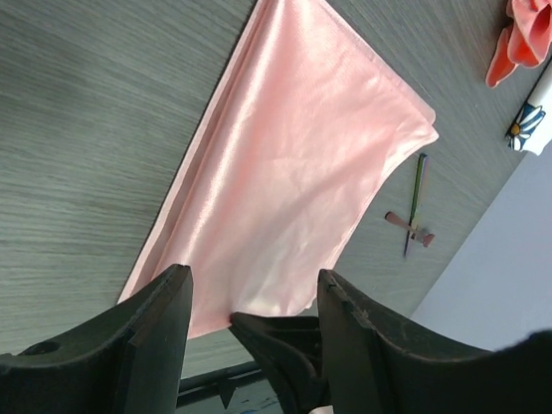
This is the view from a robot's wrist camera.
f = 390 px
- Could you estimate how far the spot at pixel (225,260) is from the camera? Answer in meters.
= 0.296
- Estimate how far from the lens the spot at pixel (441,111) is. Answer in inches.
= 16.7
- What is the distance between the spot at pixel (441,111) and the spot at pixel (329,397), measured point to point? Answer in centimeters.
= 32.2
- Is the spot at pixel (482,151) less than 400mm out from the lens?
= no
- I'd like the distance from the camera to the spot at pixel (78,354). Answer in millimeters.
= 62
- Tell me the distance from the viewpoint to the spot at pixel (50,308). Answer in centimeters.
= 21.0
